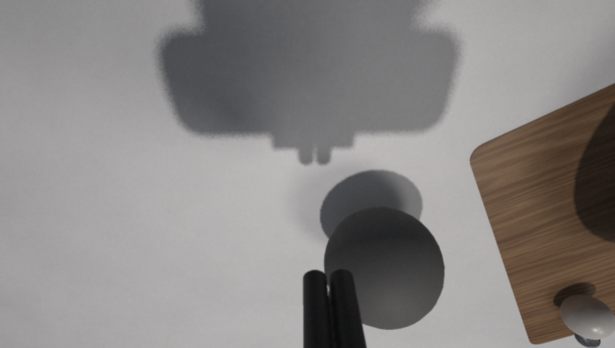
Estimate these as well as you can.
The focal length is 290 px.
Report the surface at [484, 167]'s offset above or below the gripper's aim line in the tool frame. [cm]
1.0 cm up.

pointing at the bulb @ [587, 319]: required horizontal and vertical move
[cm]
17.3 cm to the right, then 9.2 cm down.

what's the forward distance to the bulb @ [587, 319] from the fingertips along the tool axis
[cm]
4.9 cm.

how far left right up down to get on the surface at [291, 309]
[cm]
1.7 cm to the left, then 10.7 cm down.

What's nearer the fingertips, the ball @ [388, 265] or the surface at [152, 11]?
The ball @ [388, 265].

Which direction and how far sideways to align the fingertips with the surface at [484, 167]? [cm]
8.5 cm to the right.

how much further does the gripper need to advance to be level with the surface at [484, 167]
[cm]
6.5 cm.

